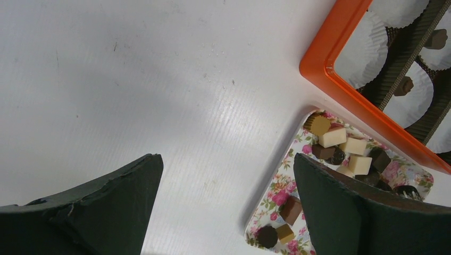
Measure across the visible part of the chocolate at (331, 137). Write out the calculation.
True size ≈ 4.1 cm
Edge pixels: (318, 140), (346, 134)
Size in pixels = √((346 − 318)² + (140 − 134)²) = 29 px
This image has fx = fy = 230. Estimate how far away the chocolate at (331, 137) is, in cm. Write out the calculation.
Distance = focal length × true size ÷ size in pixels = 230 × 4.1 ÷ 29 = 32.5 cm
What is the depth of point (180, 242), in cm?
31.0
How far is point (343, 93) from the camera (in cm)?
27.2
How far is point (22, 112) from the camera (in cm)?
23.0
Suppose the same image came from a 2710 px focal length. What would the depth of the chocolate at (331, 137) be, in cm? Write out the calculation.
Distance = focal length × true size ÷ size in pixels = 2710 × 4.1 ÷ 29 = 383.1 cm
